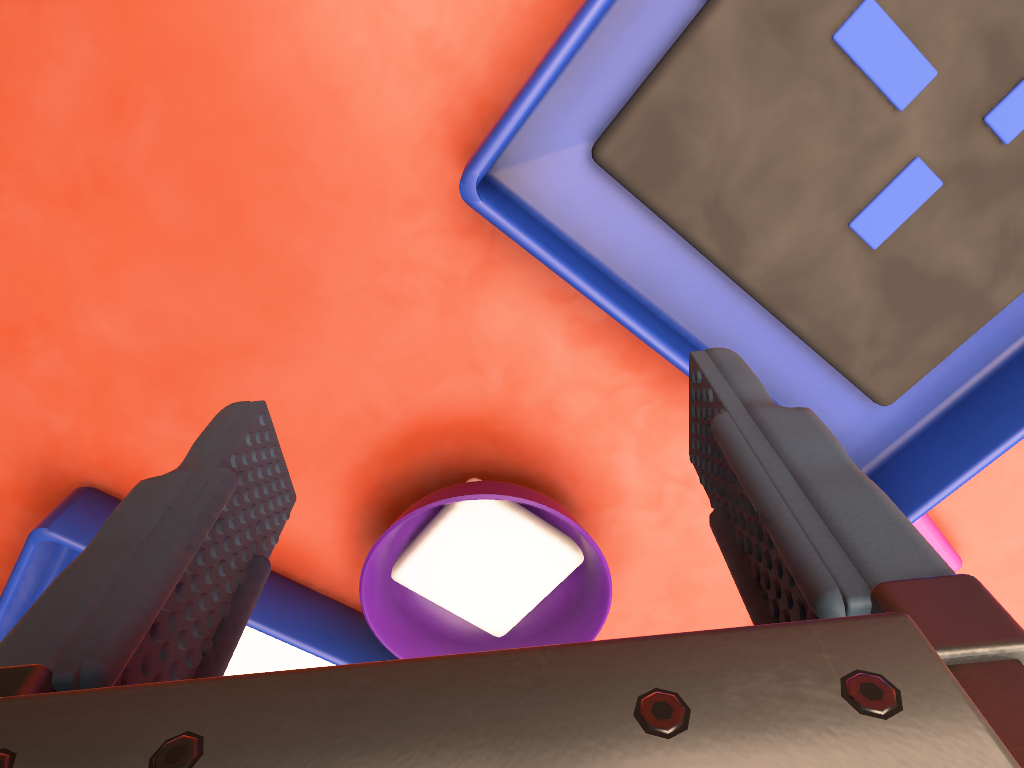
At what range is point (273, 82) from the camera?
12.94 inches

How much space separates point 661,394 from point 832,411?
0.11 metres

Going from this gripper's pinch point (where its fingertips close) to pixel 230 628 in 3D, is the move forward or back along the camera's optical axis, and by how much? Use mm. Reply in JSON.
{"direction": "back", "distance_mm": 35}

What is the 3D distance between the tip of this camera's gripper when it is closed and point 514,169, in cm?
22.6

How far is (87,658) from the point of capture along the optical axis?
0.277ft

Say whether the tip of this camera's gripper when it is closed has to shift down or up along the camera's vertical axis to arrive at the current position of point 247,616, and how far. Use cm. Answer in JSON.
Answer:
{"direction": "down", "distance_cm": 3.3}

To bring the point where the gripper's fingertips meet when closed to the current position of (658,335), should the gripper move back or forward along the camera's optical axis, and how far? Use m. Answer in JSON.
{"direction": "forward", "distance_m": 0.183}

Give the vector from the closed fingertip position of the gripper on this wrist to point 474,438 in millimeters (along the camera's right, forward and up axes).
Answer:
(-17, 269, -25)

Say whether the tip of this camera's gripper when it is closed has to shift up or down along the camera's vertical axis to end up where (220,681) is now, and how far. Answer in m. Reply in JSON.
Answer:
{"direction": "down", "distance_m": 0.019}

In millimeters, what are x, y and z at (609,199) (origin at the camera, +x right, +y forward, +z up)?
(52, 350, 98)

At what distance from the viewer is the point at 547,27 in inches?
12.57

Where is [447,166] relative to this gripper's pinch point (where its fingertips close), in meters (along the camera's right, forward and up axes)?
(-0.027, 0.195, 0.125)

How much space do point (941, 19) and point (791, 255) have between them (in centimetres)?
12.0

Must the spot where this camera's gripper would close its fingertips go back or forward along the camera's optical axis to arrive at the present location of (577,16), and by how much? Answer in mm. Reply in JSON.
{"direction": "forward", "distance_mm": 119}

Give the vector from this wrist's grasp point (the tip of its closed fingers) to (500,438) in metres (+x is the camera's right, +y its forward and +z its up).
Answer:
(-0.001, 0.270, -0.025)

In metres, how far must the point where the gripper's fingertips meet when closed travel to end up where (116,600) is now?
0.08

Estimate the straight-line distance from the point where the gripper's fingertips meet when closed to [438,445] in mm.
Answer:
276

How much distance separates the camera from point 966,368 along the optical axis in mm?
398

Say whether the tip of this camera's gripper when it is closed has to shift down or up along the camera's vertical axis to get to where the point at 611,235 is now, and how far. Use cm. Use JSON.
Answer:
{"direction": "up", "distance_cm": 9.1}

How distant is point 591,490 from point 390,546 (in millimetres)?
138
